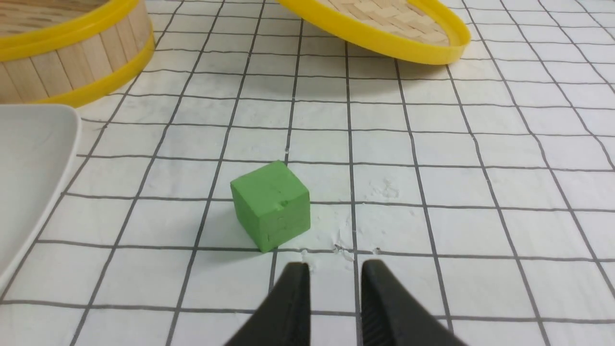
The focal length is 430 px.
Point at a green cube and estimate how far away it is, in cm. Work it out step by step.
Pixel: (272, 205)
Opposite edges: (254, 170), (292, 238)
Apparent span = sqrt((292 - 254)^2 + (238 - 170)^2) = 78 px
True span ≈ 4.8 cm
Depth = focal length * true span / apparent span = 430 * 4.8 / 78 = 26.5 cm
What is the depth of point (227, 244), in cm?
26.8
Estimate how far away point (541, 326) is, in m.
0.233
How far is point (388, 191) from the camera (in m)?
0.303
